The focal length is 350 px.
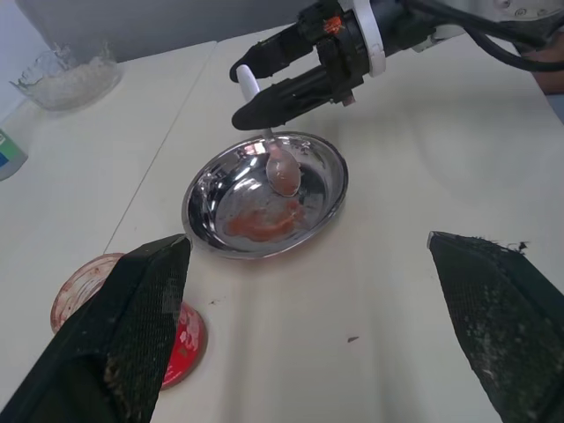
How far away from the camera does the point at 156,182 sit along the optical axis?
37.2cm

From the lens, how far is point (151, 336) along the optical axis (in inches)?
2.86

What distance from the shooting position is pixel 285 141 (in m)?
0.315

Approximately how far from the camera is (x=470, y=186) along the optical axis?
262 mm

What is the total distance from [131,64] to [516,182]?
26.28 inches

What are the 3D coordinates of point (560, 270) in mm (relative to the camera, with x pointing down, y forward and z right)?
(32, 204, 167)

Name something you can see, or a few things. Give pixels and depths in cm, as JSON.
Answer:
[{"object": "steel dish", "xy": [202, 189], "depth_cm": 30.7}]

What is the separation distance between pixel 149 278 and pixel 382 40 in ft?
0.727

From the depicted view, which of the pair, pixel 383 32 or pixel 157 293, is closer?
pixel 157 293

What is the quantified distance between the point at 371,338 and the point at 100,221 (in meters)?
0.289

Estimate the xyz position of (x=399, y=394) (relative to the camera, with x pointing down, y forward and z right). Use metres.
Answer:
(0.096, 0.185, 0.064)

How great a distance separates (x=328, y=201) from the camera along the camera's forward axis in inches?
10.71

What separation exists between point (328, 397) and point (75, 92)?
0.588 m

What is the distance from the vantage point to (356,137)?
331 millimetres

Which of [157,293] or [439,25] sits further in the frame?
[439,25]

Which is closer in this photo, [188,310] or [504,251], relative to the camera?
[504,251]

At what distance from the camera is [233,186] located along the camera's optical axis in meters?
0.322

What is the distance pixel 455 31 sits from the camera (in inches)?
9.20
